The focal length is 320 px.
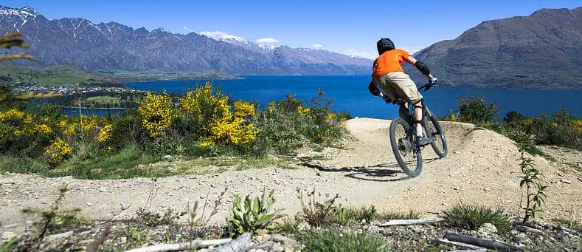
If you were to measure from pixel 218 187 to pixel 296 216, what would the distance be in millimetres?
2862

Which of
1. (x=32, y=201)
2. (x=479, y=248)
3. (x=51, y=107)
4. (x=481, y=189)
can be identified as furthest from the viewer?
(x=51, y=107)

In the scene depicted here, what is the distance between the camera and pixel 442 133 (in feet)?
26.8

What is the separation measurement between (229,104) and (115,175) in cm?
603

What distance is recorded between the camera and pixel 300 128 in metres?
13.3

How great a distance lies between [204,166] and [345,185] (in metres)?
3.79

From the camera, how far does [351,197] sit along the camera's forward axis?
6268 mm

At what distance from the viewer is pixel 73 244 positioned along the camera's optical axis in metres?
3.05

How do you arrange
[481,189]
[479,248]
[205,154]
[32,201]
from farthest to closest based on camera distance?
[205,154]
[481,189]
[32,201]
[479,248]

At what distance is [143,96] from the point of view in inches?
492

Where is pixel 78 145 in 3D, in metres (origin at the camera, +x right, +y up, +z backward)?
(-6.56, -0.59, -9.97)

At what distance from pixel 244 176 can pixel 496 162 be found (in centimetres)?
640

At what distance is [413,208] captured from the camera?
18.3 ft

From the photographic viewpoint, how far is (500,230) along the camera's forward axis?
402 centimetres

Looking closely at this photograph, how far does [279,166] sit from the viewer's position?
8527 mm

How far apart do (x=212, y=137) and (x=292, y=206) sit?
529 cm

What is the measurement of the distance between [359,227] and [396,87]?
153 inches

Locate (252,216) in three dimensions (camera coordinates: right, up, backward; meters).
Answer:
(-0.43, -1.03, -3.65)

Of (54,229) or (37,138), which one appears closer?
(54,229)

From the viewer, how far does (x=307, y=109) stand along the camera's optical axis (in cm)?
1629

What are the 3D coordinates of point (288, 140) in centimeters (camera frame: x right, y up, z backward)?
(-10, -49, -1135)

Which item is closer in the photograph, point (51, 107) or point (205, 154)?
point (205, 154)

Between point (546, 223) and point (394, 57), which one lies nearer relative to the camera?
point (546, 223)
